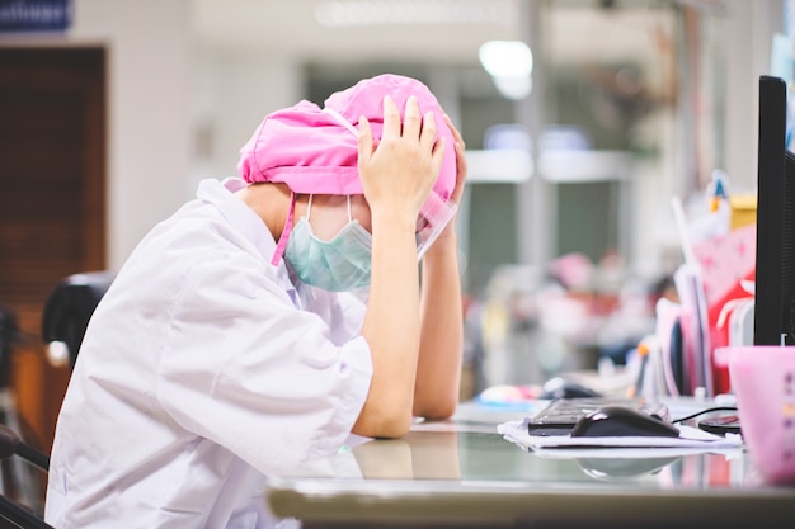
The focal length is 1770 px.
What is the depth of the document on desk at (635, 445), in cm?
192.1
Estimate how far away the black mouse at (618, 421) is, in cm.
192.8
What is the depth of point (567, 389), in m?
2.867
